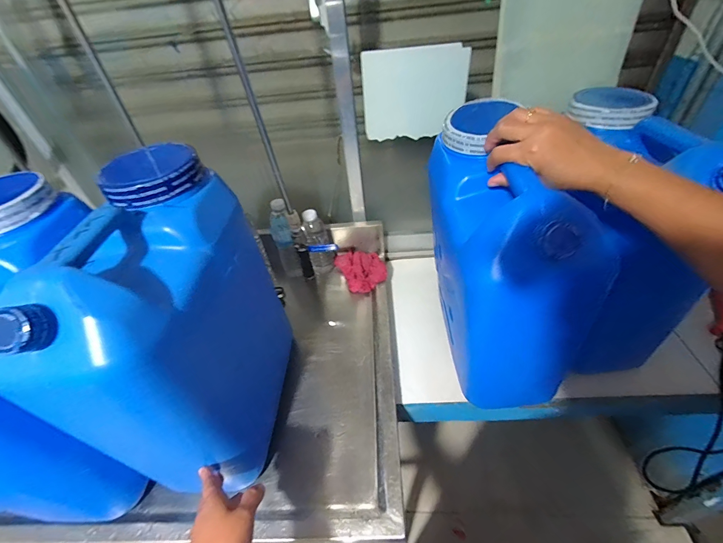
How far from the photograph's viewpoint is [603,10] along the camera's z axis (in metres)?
0.548

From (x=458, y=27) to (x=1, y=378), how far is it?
2.941ft

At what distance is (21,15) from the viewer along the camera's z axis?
0.774 metres

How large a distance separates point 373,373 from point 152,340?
417 mm

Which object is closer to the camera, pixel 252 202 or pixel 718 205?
pixel 718 205

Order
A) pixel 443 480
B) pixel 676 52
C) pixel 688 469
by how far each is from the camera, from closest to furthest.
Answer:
pixel 676 52, pixel 688 469, pixel 443 480

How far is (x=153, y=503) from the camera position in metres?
0.533

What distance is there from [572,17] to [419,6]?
1.049ft

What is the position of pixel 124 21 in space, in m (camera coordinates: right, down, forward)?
(-0.523, -0.553, 0.747)

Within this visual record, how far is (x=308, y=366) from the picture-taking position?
667 millimetres

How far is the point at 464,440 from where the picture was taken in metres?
1.277

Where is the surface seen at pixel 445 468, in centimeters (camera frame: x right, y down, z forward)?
(31.7, 73.9, 126.9)

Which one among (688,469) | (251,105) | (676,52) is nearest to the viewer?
(251,105)

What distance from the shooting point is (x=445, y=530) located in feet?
3.748

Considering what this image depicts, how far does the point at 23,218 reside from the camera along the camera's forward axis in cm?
41.1

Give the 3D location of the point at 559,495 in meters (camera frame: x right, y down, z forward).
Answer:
(0.690, 0.782, 1.180)

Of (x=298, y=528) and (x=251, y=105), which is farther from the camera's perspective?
(x=251, y=105)

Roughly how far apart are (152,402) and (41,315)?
0.407ft

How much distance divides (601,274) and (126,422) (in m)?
0.517

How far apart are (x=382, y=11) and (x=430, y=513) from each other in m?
1.503

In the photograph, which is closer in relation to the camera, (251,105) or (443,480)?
(251,105)

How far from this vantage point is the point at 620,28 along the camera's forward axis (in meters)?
0.571

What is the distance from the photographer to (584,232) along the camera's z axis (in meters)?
0.333
